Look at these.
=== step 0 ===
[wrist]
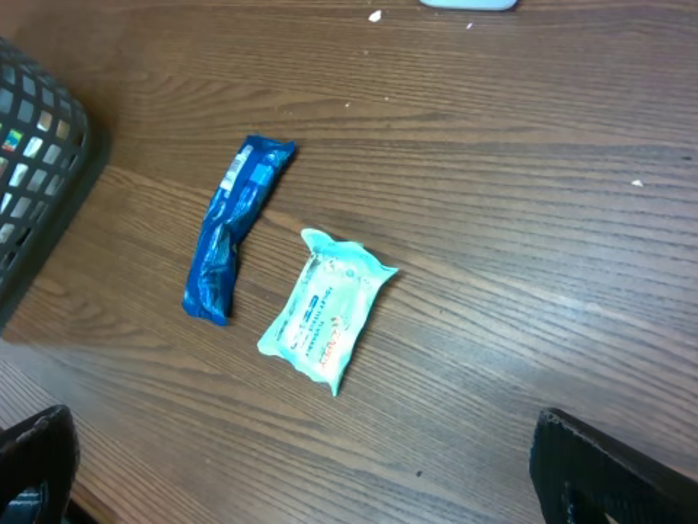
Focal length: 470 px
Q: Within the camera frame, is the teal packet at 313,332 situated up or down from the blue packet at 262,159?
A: Down
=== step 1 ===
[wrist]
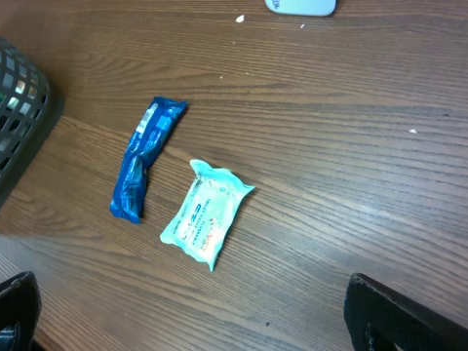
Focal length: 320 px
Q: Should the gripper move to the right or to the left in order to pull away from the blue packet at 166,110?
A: Right
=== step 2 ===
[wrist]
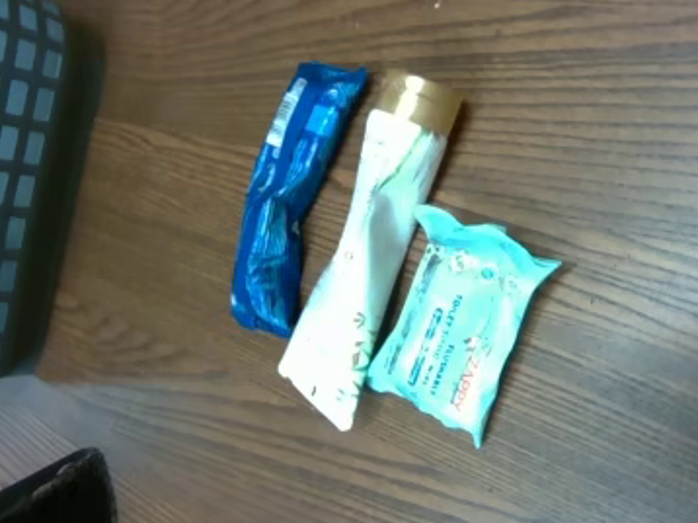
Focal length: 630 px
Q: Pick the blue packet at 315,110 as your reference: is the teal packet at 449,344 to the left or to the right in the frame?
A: Right
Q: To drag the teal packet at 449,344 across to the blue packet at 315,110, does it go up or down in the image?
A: Up
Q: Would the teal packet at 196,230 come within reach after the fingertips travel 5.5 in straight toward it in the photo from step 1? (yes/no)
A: No
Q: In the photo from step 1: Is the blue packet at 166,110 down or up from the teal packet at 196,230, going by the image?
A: Up
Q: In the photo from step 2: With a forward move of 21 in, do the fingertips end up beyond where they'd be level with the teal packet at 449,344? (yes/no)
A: Yes
